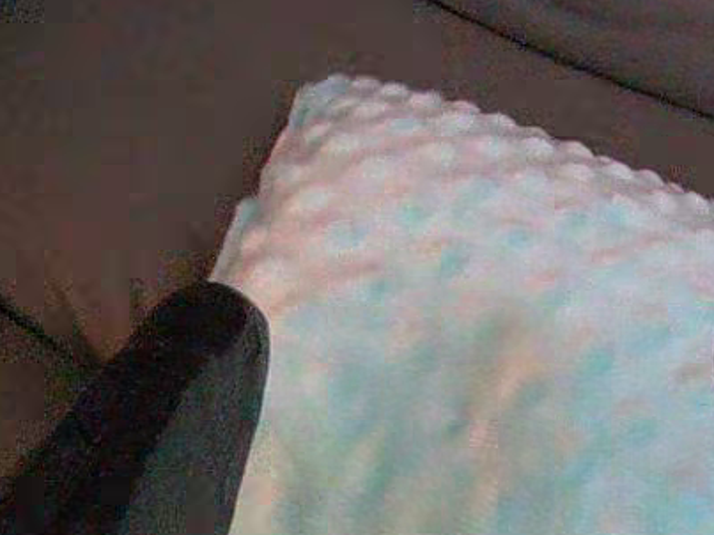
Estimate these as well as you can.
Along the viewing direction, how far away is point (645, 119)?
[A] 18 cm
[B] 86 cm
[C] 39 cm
C
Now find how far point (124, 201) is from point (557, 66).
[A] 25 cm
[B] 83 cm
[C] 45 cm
A
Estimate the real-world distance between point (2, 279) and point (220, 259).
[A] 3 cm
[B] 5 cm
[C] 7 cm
C
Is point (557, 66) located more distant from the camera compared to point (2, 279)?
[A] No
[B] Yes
B
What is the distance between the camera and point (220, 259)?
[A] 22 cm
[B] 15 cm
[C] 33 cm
A
